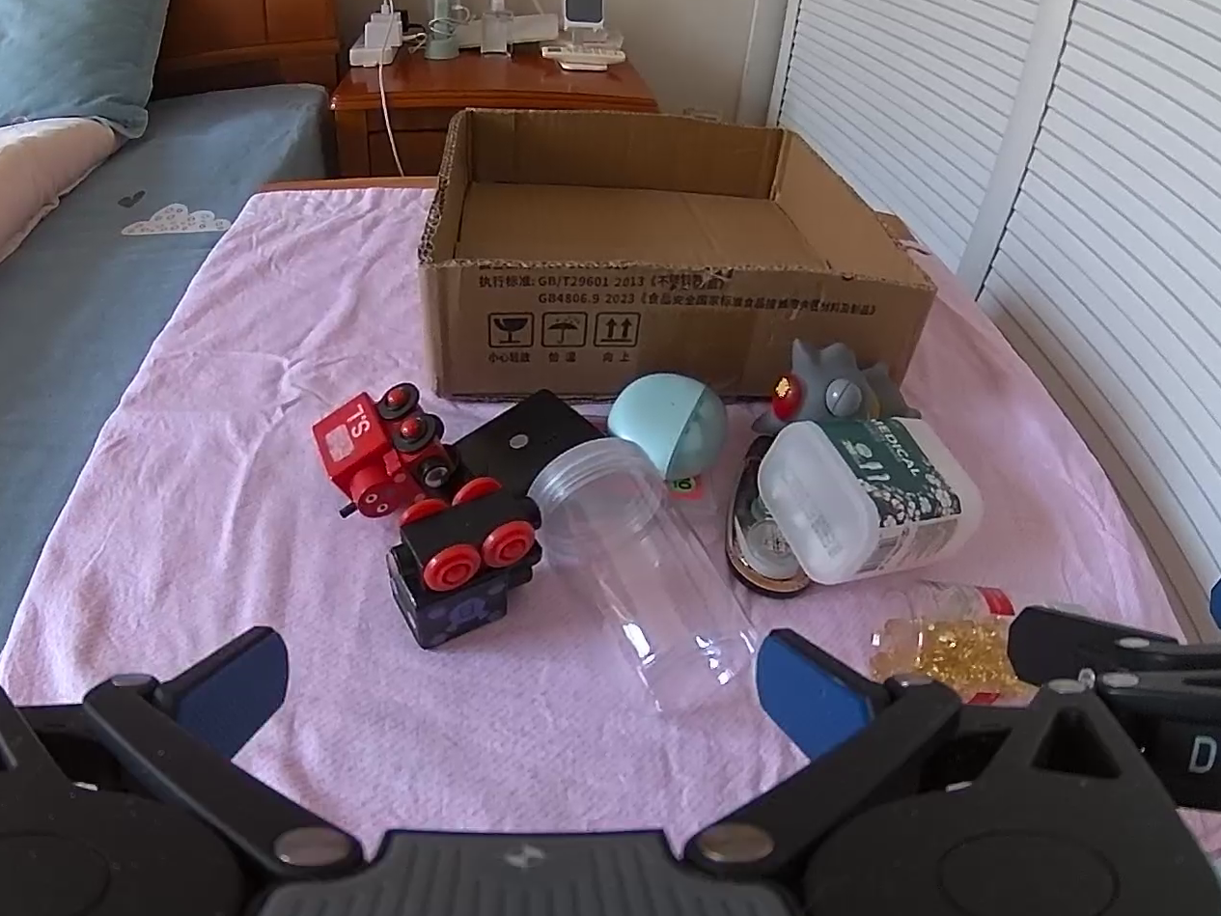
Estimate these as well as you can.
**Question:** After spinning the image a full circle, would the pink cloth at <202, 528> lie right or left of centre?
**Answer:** left

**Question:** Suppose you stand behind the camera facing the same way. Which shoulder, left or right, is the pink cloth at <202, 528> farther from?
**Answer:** right

